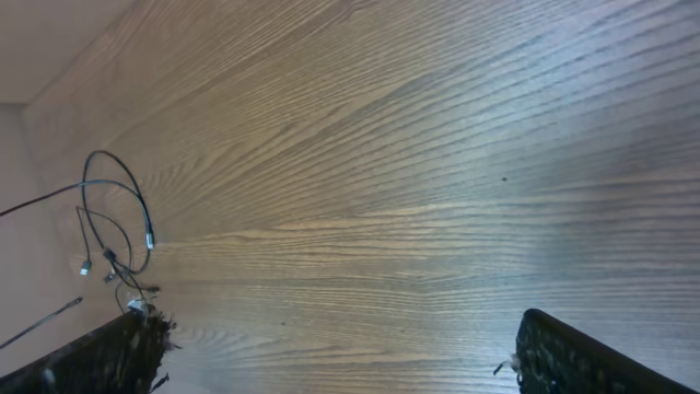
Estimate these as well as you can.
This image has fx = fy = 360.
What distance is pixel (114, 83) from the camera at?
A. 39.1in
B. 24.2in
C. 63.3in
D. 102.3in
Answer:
B
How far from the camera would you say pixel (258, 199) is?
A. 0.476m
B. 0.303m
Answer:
A
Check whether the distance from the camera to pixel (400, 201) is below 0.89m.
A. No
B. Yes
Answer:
B
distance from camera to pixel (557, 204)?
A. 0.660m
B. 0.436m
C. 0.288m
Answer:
C
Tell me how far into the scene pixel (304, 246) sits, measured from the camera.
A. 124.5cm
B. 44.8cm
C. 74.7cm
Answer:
B
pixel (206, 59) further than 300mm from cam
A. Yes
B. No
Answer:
A
